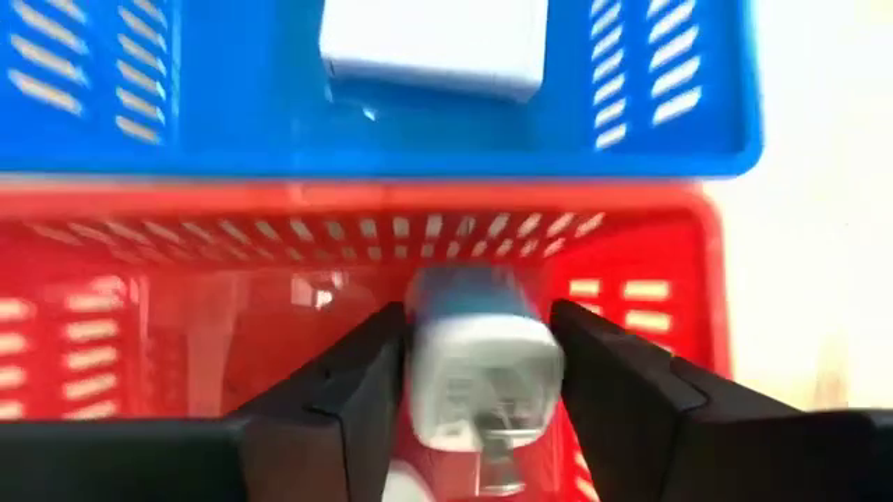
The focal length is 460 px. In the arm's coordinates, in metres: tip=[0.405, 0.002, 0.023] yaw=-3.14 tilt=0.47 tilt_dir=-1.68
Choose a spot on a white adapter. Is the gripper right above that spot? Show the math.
White adapter: pixel (482, 368)
Where the gripper would land: (488, 323)
Gap right in the image ≈ -0.005 m
Gap up in the image ≈ -0.006 m
Image right, in the arm's axes = (cos(yaw), sin(yaw)) = (cos(-3.14), sin(-3.14)) = (-1.000, -0.002)
Image up, in the arm's axes = (-sin(yaw), cos(yaw)) = (0.002, -1.000)
Move = gap right · image right + gap up · image up = -0.005 · (-1.000, -0.002) + (-0.006) · (0.002, -1.000) = (0.005, 0.006) m
New position = tip + move = (0.405, 0.002) + (0.005, 0.006) = (0.410, 0.008) m
Length of the move = √(0.005² + 0.006²) = 0.008 m
Lined up (within 0.02 m)? 0.008 < 0.02, so yes
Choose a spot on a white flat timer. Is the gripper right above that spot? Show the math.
White flat timer: pixel (434, 49)
Where the gripper would land: (488, 323)
Gap right in the image ≈ -0.013 m
Gap up in the image ≈ 0.075 m
Image right, in the arm's axes = (cos(yaw), sin(yaw)) = (cos(-3.14), sin(-3.14)) = (-1.000, -0.002)
Image up, in the arm's axes = (-sin(yaw), cos(yaw)) = (0.002, -1.000)
Move = gap right · image right + gap up · image up = -0.013 · (-1.000, -0.002) + 0.075 · (0.002, -1.000) = (0.013, -0.075) m
New position = tip + move = (0.405, 0.002) + (0.013, -0.075) = (0.418, -0.073) m
Length of the move = √(0.013² + (-0.075)²) = 0.076 m
Lined up (within 0.02 m)? 0.076 ≥ 0.02, so no
